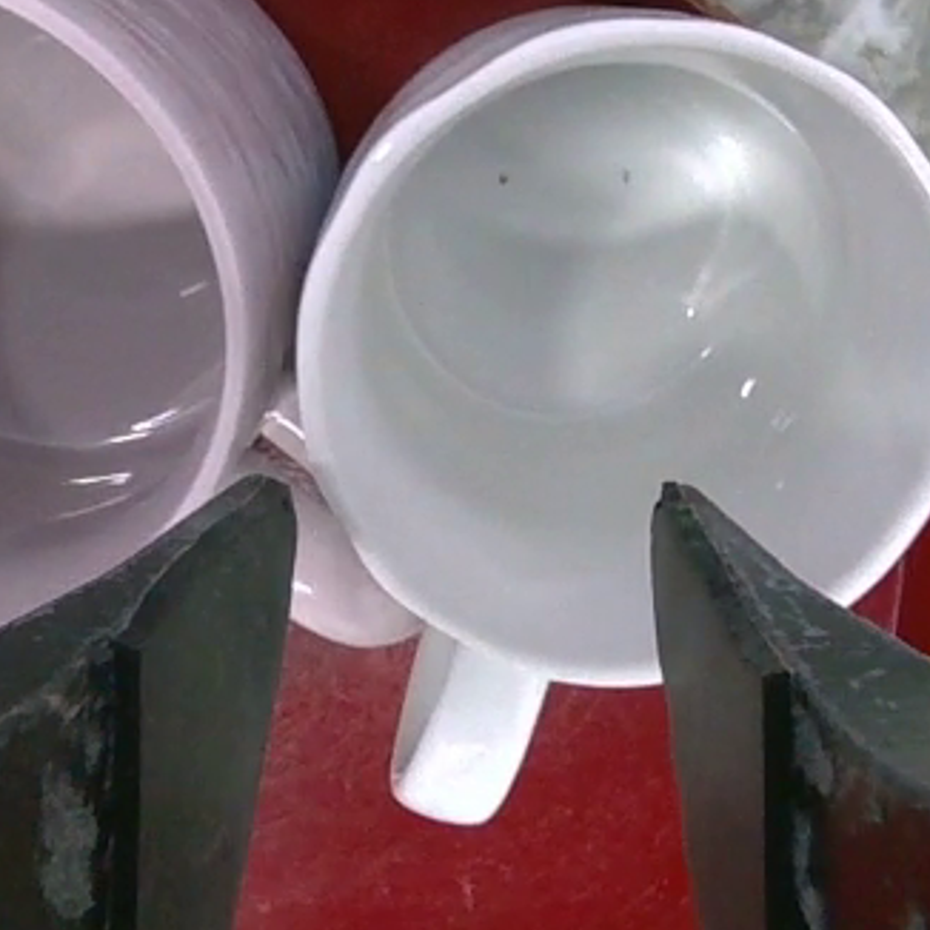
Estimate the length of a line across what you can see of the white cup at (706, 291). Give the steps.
True size ≈ 8.5 cm
Opposite edges: (337, 512), (925, 161)
Size in pixels = sqrt((925 - 337)^2 + (512 - 161)^2) = 685 px
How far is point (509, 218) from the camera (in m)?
0.231
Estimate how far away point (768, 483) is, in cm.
18.9
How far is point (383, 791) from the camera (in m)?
0.276
